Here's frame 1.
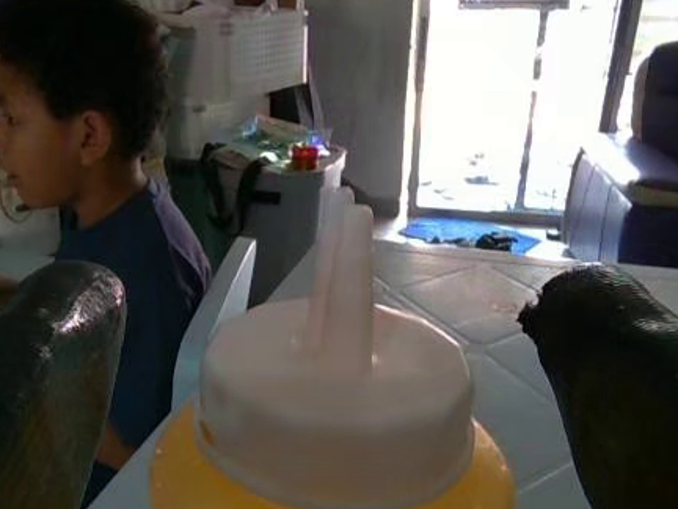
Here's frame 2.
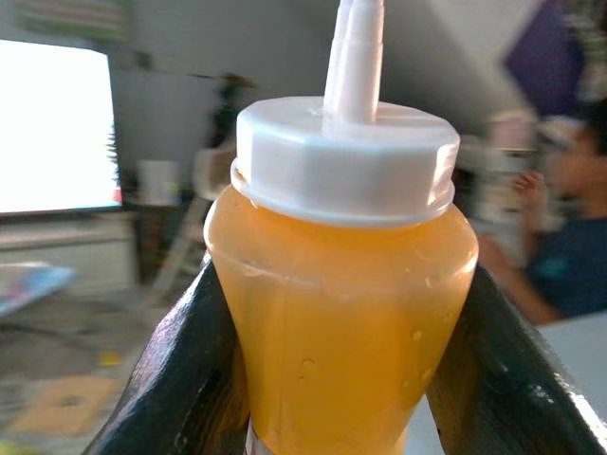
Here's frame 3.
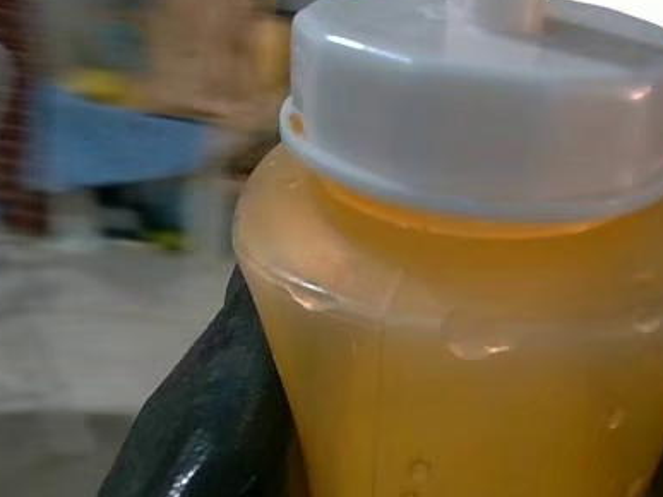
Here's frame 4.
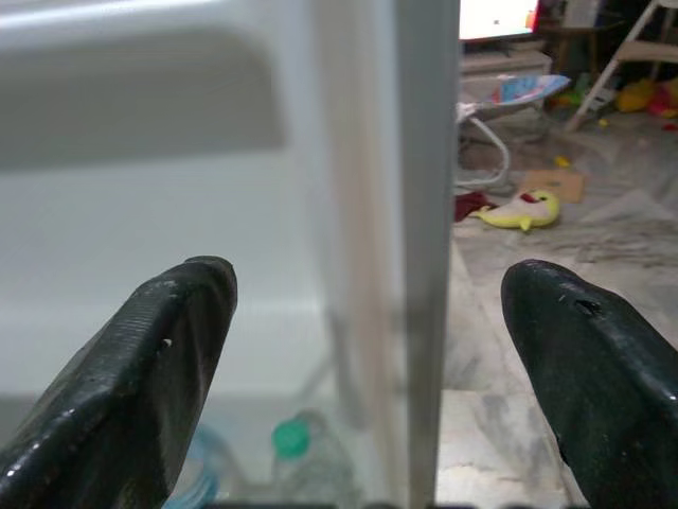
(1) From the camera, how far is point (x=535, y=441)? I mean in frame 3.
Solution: 56mm
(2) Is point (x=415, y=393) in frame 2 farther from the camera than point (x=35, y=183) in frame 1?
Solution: no
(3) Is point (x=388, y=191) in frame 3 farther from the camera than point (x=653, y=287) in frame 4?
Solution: no
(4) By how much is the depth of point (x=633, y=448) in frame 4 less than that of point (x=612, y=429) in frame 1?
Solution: 21mm
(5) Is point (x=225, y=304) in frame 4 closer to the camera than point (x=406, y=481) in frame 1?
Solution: no
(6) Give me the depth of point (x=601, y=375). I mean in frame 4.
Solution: 67mm
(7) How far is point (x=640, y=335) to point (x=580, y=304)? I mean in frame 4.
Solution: 10mm
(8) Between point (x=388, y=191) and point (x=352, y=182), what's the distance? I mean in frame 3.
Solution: 3mm
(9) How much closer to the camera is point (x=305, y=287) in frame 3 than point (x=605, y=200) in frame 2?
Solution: 795mm
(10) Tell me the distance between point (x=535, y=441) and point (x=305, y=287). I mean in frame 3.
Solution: 23mm
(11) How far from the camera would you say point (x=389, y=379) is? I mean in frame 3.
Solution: 55mm
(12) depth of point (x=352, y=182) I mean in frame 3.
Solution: 57mm
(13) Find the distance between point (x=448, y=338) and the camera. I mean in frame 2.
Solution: 63mm
